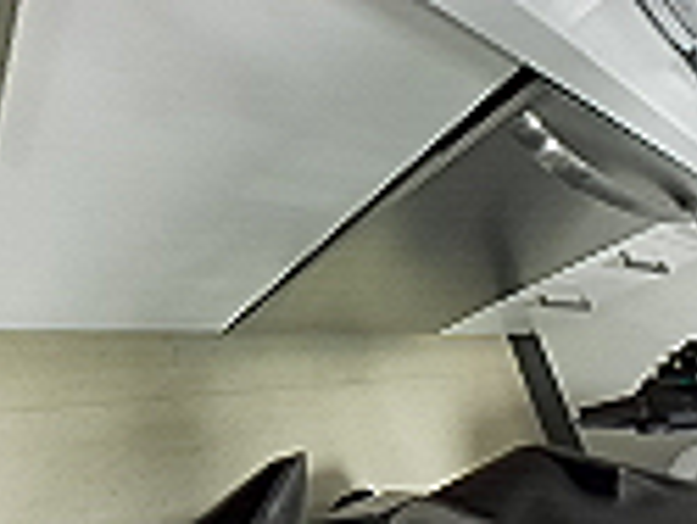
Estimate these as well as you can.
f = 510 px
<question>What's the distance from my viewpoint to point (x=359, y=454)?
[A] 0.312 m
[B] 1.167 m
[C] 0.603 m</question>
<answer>B</answer>
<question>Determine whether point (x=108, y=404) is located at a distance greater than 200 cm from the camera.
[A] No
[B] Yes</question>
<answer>A</answer>
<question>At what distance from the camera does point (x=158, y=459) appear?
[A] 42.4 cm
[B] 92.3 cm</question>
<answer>B</answer>
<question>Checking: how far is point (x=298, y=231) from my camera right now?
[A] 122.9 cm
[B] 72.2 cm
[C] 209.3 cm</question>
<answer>B</answer>
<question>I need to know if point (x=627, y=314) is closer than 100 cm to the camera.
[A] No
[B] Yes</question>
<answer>A</answer>
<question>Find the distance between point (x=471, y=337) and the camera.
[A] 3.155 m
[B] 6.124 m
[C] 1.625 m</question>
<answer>C</answer>
